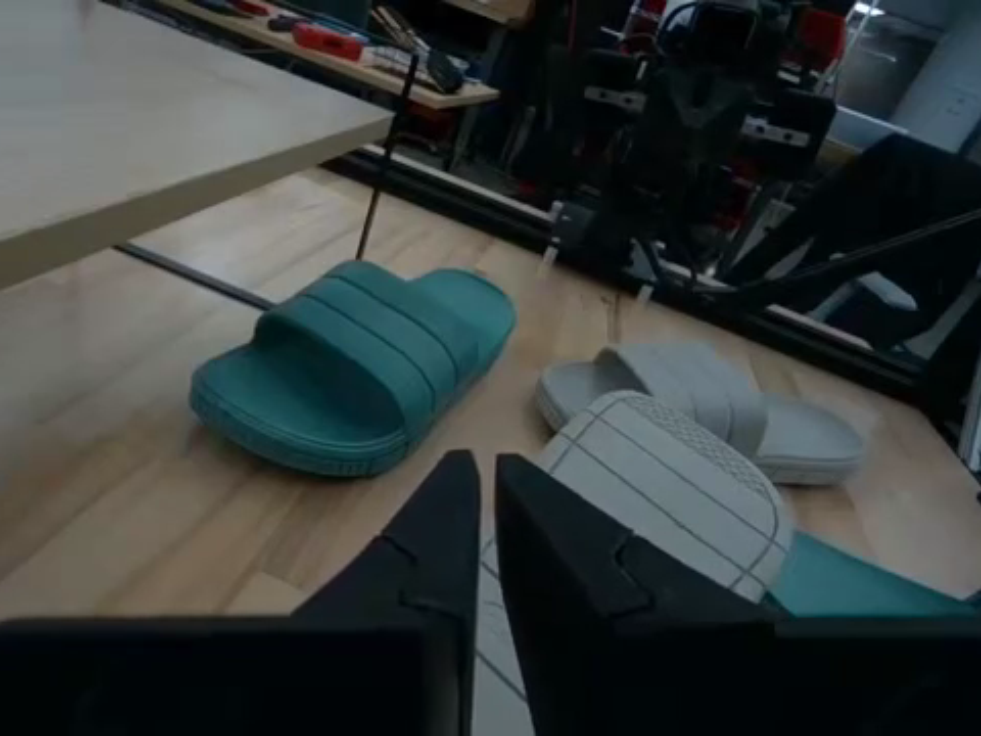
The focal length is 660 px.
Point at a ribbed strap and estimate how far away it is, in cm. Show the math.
Position in the image: (379, 342)
Edge pixels: (299, 292), (457, 387)
Span in the image = √((457 − 299)² + (387 − 292)²) = 184 px
Physical span ≈ 10.0 cm
Distance from the camera = focal length × physical span ÷ span in the image = 660 × 10.0 ÷ 184 = 35.9 cm
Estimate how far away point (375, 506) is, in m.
0.318
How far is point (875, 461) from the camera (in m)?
0.538
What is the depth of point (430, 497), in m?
0.086
